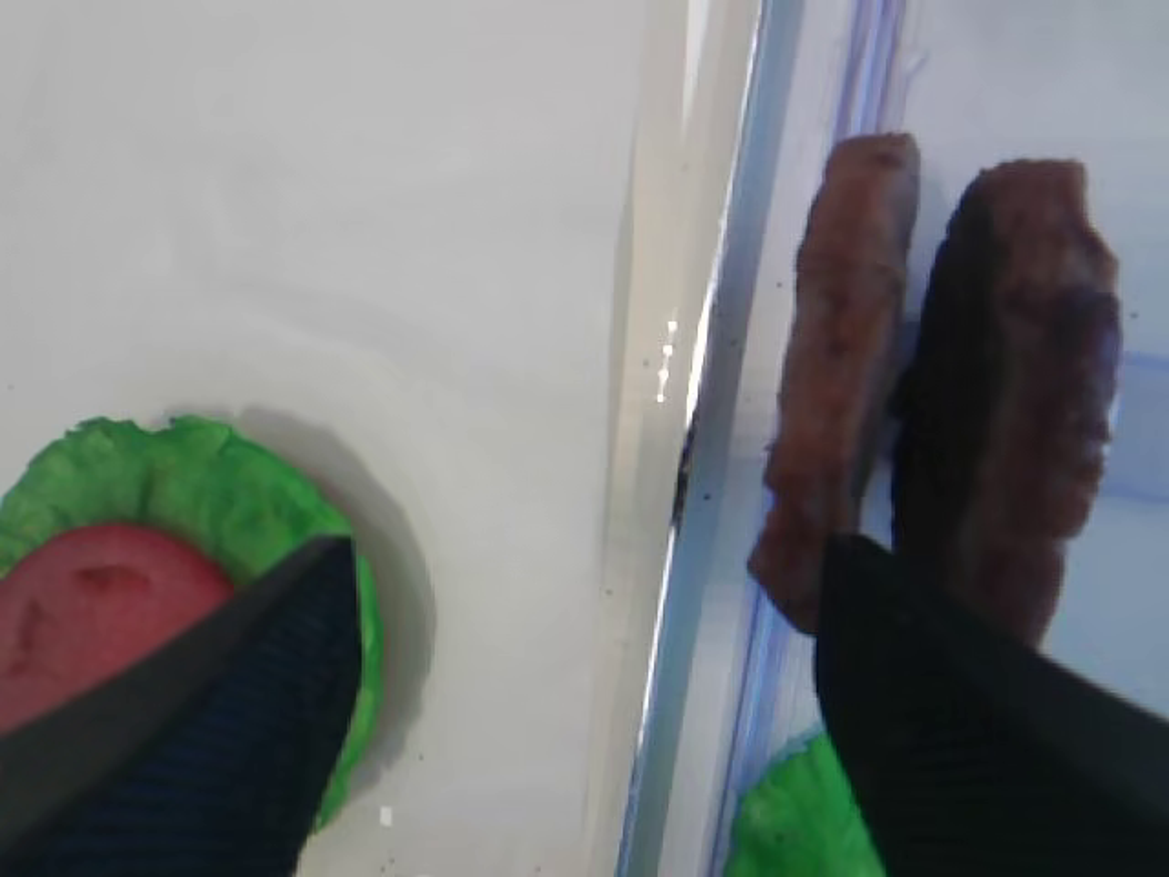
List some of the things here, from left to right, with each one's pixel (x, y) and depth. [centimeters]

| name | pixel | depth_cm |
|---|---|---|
| red tomato | [90, 603] | 22.9 |
| green lettuce leaf | [196, 479] | 22.7 |
| green lettuce leaf | [802, 819] | 21.5 |
| brown meat strip | [839, 360] | 13.0 |
| brown meat strip | [1003, 402] | 12.5 |

